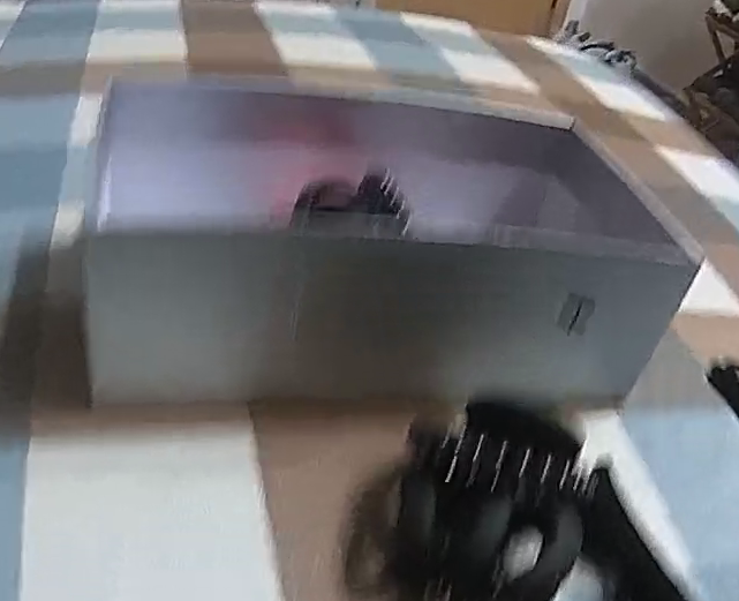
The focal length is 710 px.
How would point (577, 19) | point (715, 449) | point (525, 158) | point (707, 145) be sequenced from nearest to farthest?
point (715, 449), point (525, 158), point (707, 145), point (577, 19)

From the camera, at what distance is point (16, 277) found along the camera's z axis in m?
0.234

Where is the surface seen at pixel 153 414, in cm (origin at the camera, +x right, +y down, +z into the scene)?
(-6.2, 3.2, 19.6)

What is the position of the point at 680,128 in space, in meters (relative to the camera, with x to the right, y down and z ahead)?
(0.259, -0.153, 0.545)

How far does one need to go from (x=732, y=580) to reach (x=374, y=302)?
0.466ft

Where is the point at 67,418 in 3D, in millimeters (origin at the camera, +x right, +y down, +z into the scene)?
(-86, 32, 188)

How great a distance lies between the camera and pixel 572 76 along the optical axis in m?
0.574

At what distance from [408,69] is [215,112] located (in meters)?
0.272

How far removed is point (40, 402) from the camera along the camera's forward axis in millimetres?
191

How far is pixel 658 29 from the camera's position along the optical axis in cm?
208.0

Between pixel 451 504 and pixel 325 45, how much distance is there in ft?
1.351

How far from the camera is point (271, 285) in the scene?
178 millimetres

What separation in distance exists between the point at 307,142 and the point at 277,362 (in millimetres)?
99

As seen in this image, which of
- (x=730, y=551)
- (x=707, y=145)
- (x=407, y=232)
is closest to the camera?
(x=407, y=232)

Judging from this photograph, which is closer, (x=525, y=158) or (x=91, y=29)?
(x=525, y=158)

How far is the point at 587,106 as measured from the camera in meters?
0.516

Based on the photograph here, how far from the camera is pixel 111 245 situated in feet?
0.522

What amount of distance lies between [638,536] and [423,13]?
2.376 m

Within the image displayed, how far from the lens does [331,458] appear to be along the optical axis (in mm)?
197

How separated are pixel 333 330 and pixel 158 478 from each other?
0.203ft

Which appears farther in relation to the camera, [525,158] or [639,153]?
[639,153]

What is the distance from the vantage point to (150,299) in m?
0.172
